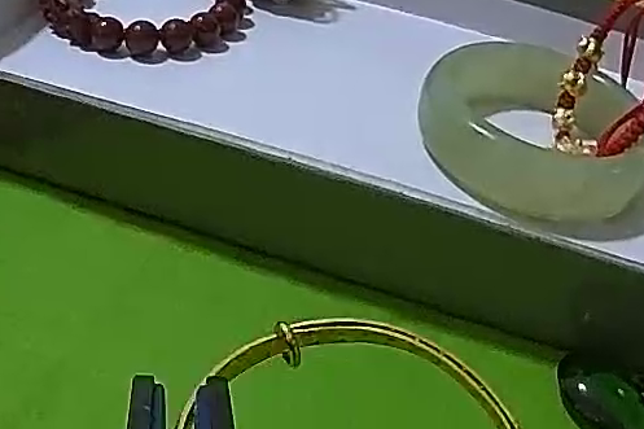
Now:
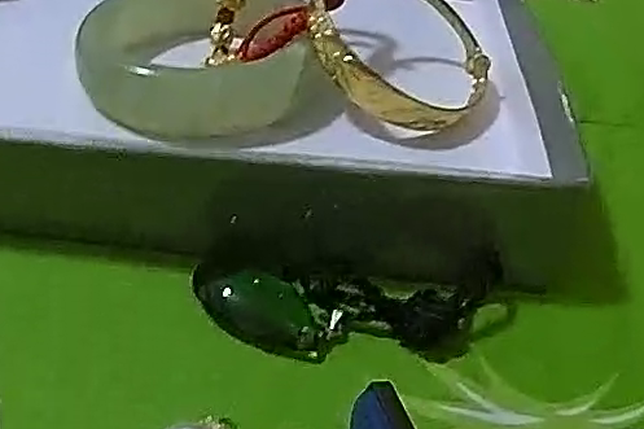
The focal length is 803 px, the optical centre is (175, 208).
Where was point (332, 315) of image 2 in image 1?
out of view
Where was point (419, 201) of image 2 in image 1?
out of view
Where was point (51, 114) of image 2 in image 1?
[390, 163]
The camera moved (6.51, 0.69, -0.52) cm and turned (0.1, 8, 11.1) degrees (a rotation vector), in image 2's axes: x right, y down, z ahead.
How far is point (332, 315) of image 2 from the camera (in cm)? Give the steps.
In image 1: out of view, so can't triangulate
Depth by eye ~ 17.2 cm
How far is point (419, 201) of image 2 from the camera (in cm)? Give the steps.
In image 1: out of view, so can't triangulate
Depth by eye ~ 16.7 cm
